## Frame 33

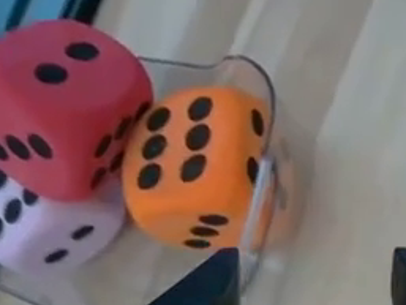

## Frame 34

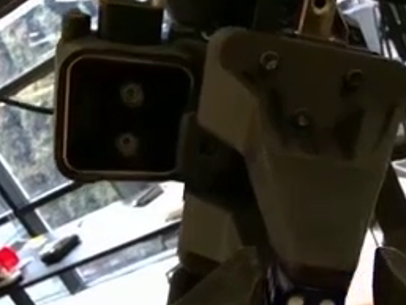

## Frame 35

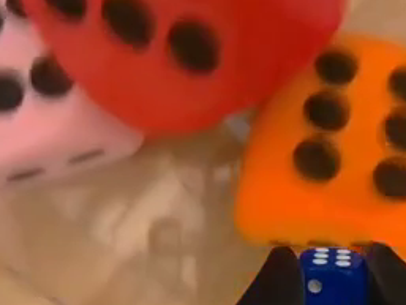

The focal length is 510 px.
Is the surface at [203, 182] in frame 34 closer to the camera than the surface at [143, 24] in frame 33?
Yep
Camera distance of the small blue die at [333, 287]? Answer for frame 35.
3.5 in
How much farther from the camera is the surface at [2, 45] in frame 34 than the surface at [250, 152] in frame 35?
138.9 in
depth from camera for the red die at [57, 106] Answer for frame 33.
12.1 in
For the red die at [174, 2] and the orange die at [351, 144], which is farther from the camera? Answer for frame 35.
The orange die
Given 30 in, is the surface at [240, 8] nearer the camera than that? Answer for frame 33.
Yep
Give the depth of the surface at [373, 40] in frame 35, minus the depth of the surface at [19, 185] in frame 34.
-156.9 in
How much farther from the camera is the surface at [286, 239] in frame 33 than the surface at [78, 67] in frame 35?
6.9 in
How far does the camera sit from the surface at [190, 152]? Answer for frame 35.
11.8 in
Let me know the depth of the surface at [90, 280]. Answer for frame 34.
156.4 in
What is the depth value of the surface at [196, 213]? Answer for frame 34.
7.8 in
